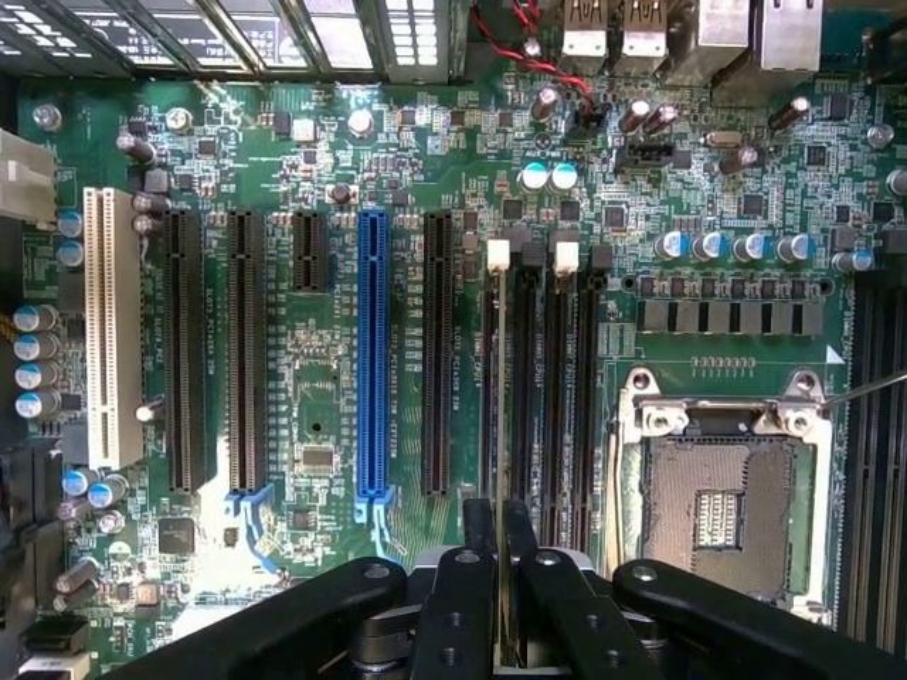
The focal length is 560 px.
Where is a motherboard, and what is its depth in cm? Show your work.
Pixel: (328, 412)
Endpoints: (29, 379), (850, 344)
Span in pixels = √((850 - 29)² + (379 - 344)²) = 822 px
Physical span ≈ 26.8 cm
Distance = focal length · physical span / span in pixels = 560 · 26.8 / 822 = 18.3 cm
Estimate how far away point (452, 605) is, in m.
0.091
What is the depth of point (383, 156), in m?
0.180
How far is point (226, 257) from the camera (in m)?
0.181
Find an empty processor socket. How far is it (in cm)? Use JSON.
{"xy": [724, 495], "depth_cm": 18.6}
